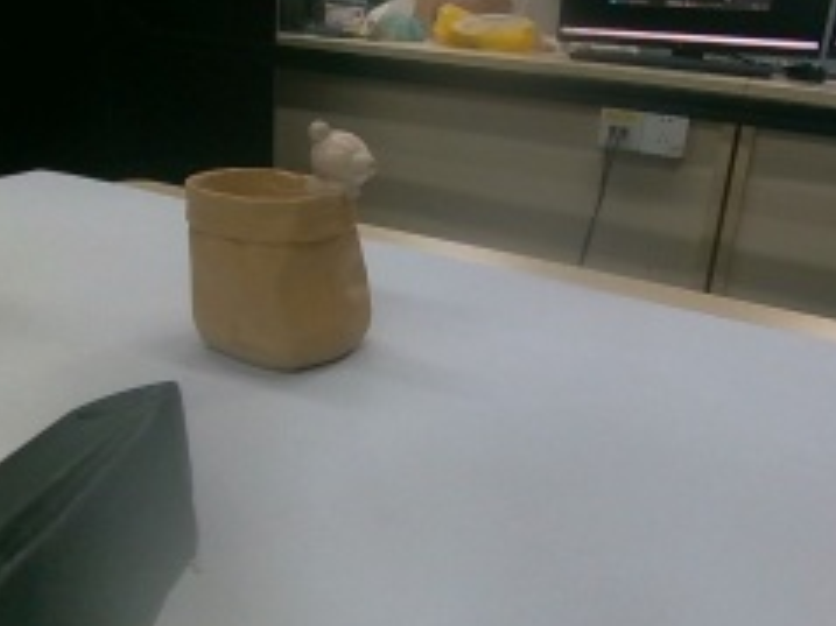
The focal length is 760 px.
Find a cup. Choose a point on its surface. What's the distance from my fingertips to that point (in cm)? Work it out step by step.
Where the fingertips would meet: pixel (548, 400), depth ~ 11.2 cm
Cup: pixel (278, 271), depth ~ 32.6 cm
Ahead = object depth - fingertip depth = 32.6 - 11.2 = 21.4 cm
Right of the fingertips ~ -9.9 cm
Down from the fingertips ~ -4.3 cm
Distance = sqrt(ahead**2 + right**2 + down**2) = sqrt(21.4**2 + (-9.9)**2 + (-4.3)**2) = 24.0 cm
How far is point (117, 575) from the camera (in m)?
0.068
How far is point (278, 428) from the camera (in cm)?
30.0
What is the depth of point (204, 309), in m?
0.348
